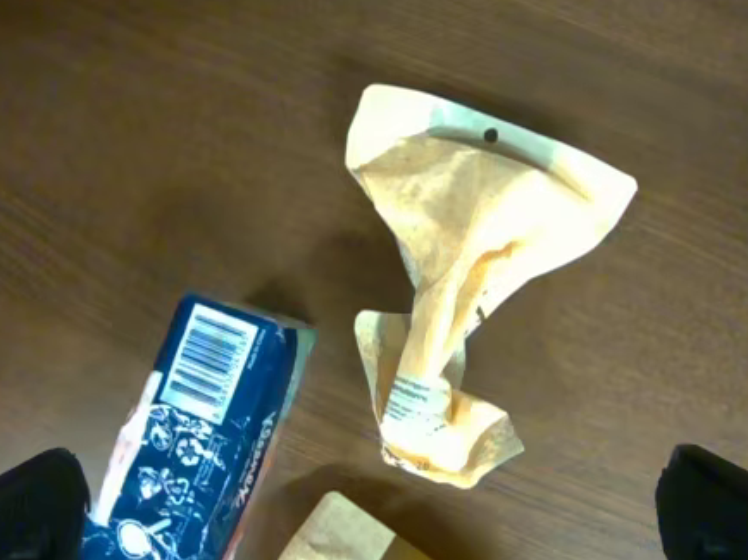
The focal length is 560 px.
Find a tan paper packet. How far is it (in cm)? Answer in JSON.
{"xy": [497, 202], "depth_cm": 26.9}
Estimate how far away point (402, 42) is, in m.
0.336
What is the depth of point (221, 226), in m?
0.327
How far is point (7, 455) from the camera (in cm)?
31.8
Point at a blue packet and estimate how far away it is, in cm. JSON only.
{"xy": [193, 443], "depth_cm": 24.2}
